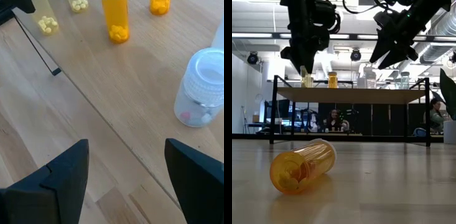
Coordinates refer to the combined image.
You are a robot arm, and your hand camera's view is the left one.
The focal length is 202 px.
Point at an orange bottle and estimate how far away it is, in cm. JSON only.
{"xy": [116, 20], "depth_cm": 19.4}
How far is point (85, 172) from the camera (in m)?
0.095
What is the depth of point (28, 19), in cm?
25.9
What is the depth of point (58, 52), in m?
0.226
